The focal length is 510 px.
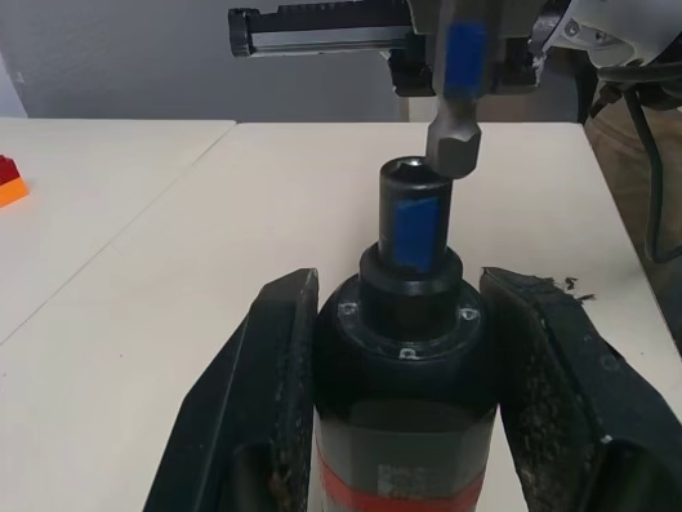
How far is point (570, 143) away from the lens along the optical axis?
19.80 inches

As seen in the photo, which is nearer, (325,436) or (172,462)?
(172,462)

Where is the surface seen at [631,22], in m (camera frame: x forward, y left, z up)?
(0.199, -0.120, 0.097)

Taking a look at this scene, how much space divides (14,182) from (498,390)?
52.8 cm

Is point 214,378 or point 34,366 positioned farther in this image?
point 34,366

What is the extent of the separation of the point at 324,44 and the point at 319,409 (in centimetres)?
9.4

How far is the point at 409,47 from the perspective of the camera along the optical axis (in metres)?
0.13

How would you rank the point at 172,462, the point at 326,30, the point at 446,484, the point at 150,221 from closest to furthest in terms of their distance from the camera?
the point at 172,462 < the point at 446,484 < the point at 326,30 < the point at 150,221

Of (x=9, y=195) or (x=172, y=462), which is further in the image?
(x=9, y=195)

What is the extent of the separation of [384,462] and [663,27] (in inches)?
8.39

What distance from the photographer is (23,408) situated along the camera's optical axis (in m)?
0.28

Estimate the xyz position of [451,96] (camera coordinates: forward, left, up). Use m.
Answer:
(0.067, -0.015, 0.022)

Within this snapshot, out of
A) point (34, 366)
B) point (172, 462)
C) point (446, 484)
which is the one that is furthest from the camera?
point (34, 366)

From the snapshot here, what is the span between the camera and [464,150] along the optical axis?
0.07 meters

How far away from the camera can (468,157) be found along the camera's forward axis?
0.222 ft

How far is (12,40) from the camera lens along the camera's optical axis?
2.391 ft

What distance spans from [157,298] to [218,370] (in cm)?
29.6

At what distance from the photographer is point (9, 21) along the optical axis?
0.71m

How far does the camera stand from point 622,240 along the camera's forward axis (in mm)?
349

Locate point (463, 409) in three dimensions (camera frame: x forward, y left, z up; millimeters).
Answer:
(79, -19, -24)

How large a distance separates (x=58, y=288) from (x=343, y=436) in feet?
1.12

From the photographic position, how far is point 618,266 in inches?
12.89

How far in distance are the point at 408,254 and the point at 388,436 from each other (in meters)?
0.03
